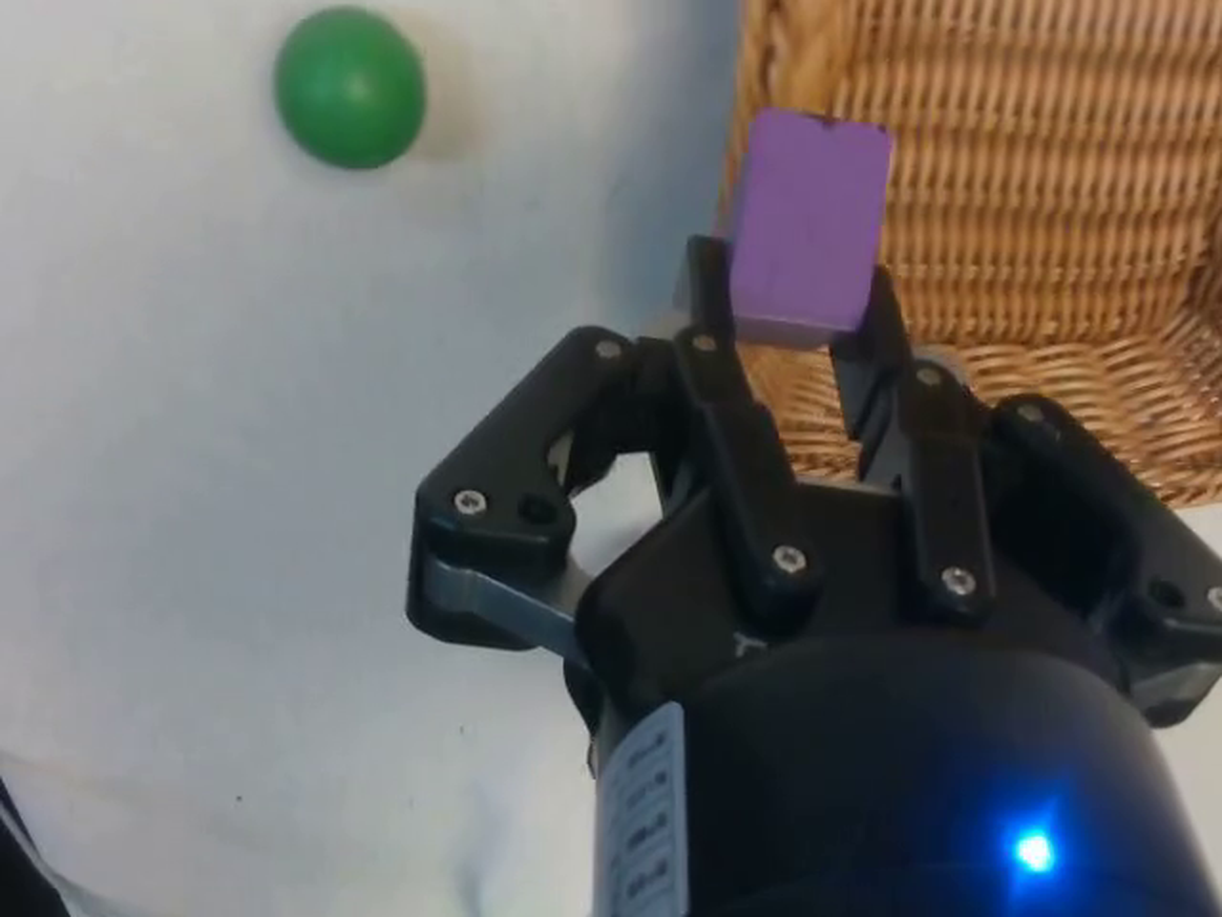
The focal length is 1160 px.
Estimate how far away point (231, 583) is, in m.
0.502
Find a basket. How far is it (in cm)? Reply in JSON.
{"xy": [1032, 170], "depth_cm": 35.8}
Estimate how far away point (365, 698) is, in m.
0.546
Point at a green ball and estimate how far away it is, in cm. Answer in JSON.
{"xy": [348, 88], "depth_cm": 32.5}
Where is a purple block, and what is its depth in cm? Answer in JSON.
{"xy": [806, 226], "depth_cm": 21.1}
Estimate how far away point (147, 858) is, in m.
0.632
